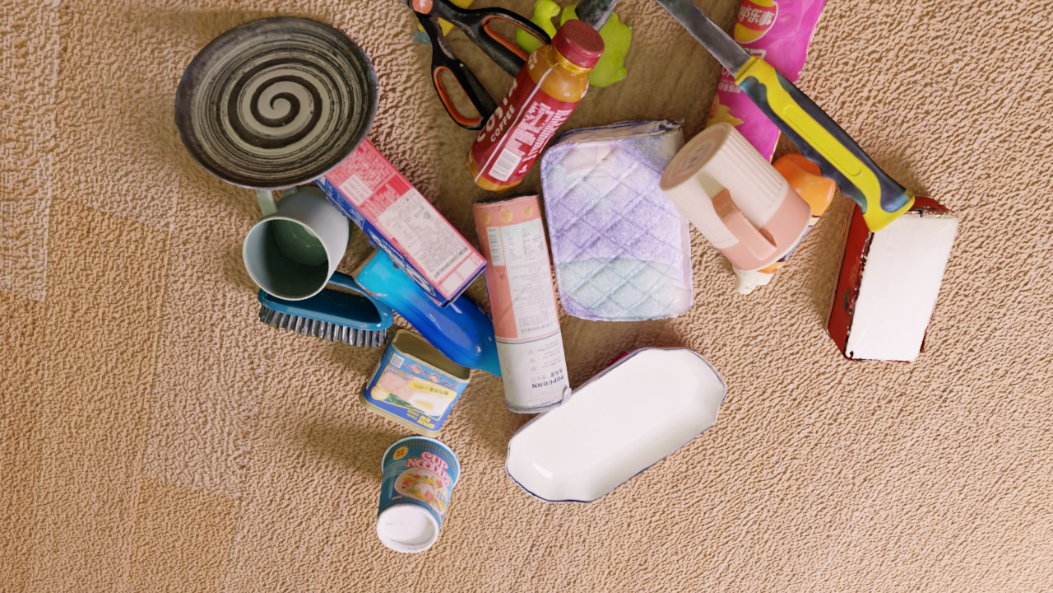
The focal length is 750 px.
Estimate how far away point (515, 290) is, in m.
0.72
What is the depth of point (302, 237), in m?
0.69
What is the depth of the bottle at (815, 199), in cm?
75.3
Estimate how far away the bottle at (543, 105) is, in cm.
66.7
